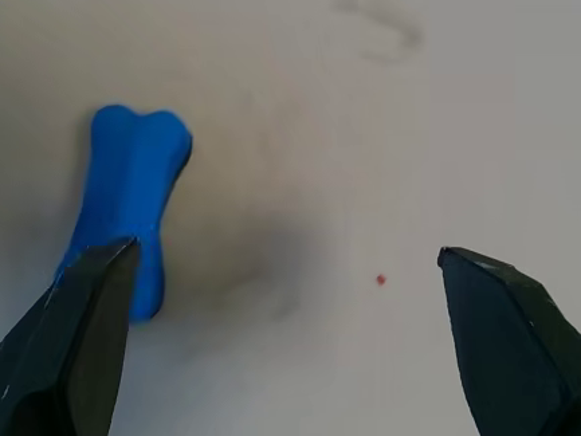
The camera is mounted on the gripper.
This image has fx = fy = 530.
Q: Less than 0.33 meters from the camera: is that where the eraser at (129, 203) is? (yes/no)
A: Yes.
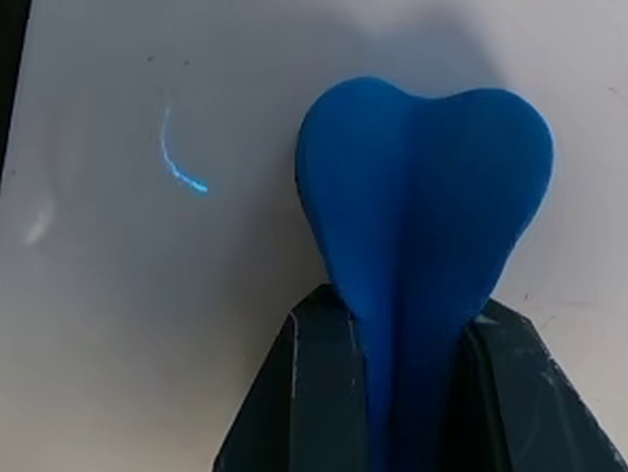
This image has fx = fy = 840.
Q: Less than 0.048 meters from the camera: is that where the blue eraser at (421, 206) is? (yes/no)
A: No.
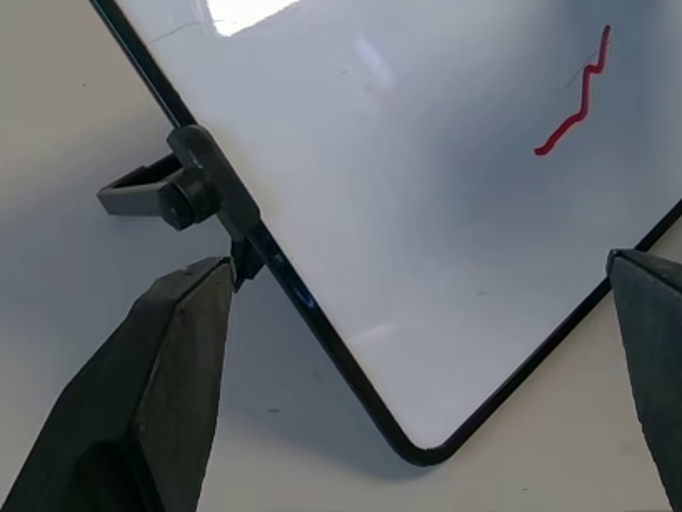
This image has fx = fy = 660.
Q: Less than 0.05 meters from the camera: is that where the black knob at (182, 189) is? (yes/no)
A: No.
